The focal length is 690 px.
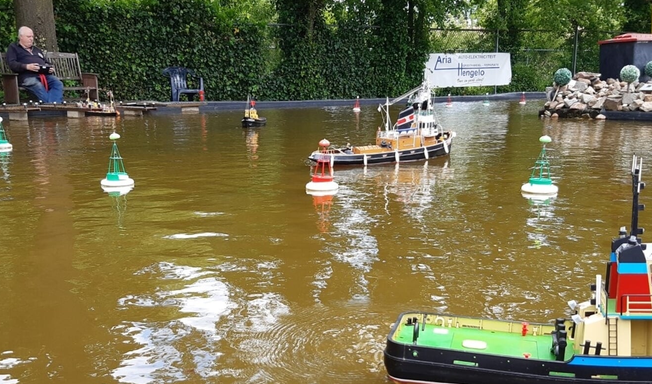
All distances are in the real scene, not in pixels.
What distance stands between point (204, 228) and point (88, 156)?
685 centimetres

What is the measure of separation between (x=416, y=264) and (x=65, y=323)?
3904mm

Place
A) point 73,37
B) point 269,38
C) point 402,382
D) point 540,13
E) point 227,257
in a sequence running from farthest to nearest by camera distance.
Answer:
point 540,13
point 269,38
point 73,37
point 227,257
point 402,382

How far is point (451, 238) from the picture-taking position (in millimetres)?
9191

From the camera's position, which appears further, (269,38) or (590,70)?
(590,70)

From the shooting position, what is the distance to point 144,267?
7.87m

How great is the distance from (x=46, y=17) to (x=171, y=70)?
607 cm

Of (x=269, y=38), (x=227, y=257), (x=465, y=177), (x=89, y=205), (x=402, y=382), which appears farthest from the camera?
(x=269, y=38)

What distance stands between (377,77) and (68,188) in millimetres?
27876

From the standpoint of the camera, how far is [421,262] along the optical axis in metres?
8.12

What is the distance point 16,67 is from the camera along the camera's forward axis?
22698mm

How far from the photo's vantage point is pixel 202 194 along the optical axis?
11.8 meters

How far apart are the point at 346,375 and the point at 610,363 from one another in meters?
1.99

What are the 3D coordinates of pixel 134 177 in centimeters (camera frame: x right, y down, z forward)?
(-363, -26, 1306)

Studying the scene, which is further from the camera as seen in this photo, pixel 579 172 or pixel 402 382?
pixel 579 172

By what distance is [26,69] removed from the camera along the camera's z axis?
22.9 metres

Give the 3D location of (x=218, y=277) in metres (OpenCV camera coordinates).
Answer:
(-1.21, 0.95, 7.65)

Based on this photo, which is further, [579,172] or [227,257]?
[579,172]

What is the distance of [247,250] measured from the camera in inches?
339

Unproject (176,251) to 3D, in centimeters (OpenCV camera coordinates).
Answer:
(-186, 75, 852)

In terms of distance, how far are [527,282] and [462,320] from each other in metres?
1.96

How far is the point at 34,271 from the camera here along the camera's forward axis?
25.1 feet

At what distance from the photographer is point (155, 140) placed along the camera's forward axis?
1846 cm
